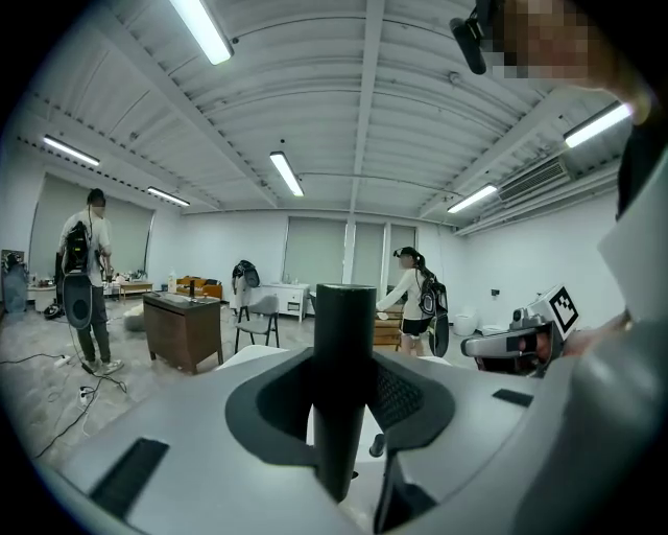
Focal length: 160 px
Which is nearer to us in this shot, pixel (x=457, y=248) or pixel (x=462, y=209)?

Pixel (x=462, y=209)

Tell me how far into the scene pixel (x=300, y=182) sits, measured from the camera. Answer in feet.

9.6 feet

Depth to pixel (x=471, y=219), please. Answer in feet.

10.8 feet

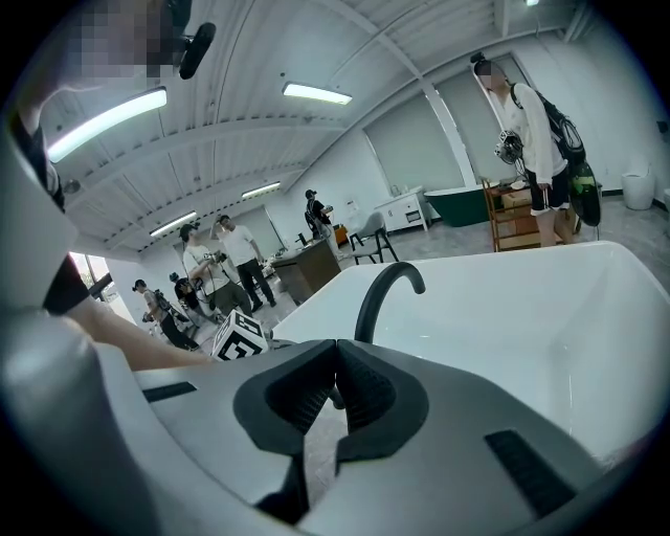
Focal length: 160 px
Which is nearer to us in this shot, pixel (x=399, y=156) or pixel (x=318, y=177)?

Pixel (x=399, y=156)

Tell me how far into the scene pixel (x=258, y=213) sits, measured from the camera. Answer in feet.

16.3 feet

Depth to pixel (x=439, y=170), please. Answer in feet.

8.2 feet

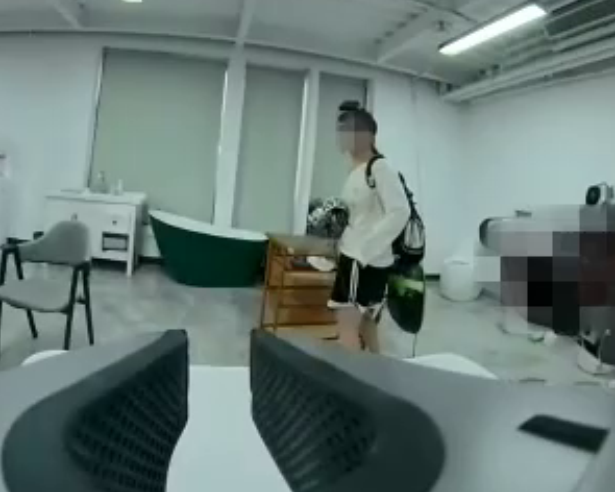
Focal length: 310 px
Which is nearer to us in this shot, pixel (x=101, y=238) or pixel (x=486, y=117)?

Pixel (x=101, y=238)

Tell me how far into the scene pixel (x=478, y=355) sits, measured from the camera. Answer in feet.

8.4 feet

Depth to pixel (x=186, y=140), please. Answer in feet.

11.0 feet

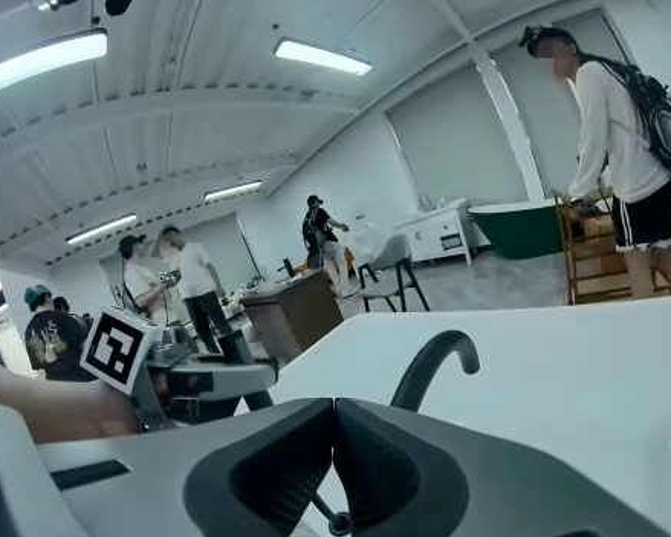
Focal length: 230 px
Which is nearer to us in this shot, pixel (x=213, y=110) or pixel (x=373, y=216)?

Pixel (x=213, y=110)

Tell me how far into the scene pixel (x=520, y=305) sits, measured from the camera. Answer in feet.

5.0 feet

Depth to pixel (x=450, y=263), please. Answer in feet.

10.3 feet

